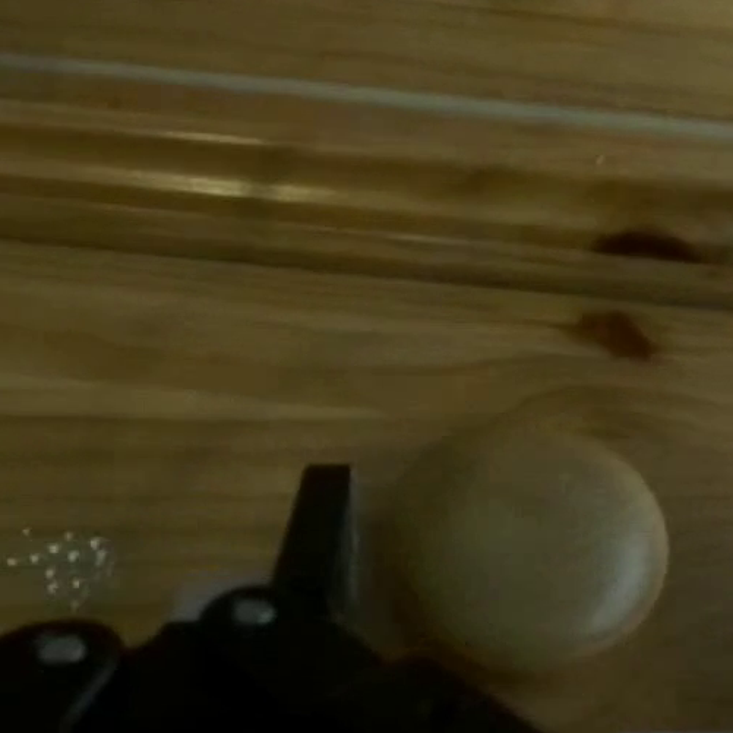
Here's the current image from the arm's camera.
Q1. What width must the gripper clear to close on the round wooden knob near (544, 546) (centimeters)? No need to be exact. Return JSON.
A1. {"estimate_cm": 5}

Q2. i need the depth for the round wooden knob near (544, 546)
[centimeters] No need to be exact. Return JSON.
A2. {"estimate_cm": 17}

